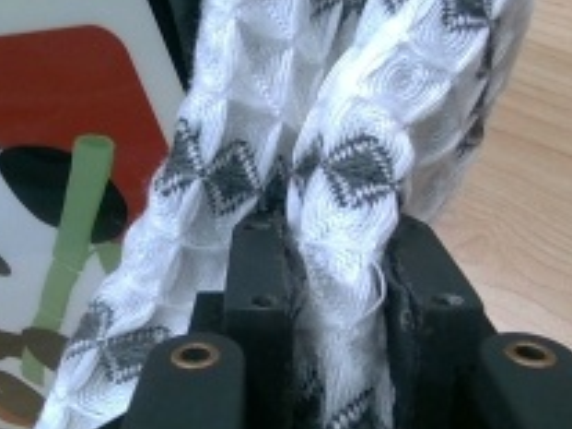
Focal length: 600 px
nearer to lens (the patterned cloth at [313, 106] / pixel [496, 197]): the patterned cloth at [313, 106]
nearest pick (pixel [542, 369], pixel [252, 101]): pixel [542, 369]
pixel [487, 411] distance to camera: 3 inches
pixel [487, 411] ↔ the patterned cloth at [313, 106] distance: 2 inches
